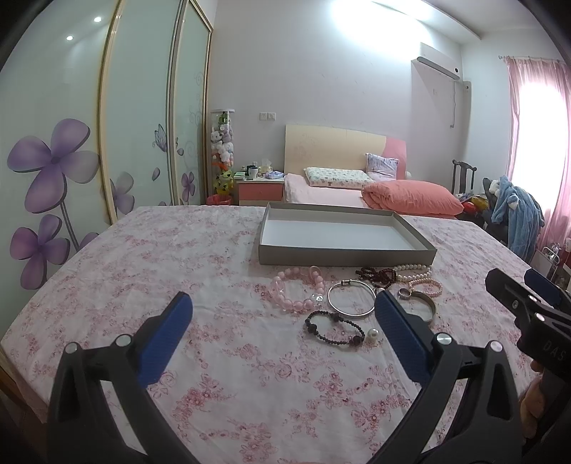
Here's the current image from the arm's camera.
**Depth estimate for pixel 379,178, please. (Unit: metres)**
Maybe 2.14 m.

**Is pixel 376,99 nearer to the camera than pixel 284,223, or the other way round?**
Pixel 284,223 is in front.

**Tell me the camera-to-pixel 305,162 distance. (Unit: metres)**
2.30 m from the camera.

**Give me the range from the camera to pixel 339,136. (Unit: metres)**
That's 2.21 m.

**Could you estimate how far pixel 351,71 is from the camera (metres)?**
1.92 m or so.

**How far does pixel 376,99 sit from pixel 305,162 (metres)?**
I get 1.20 m.

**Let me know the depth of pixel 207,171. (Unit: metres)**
Pixel 207,171 sits about 2.29 m away.

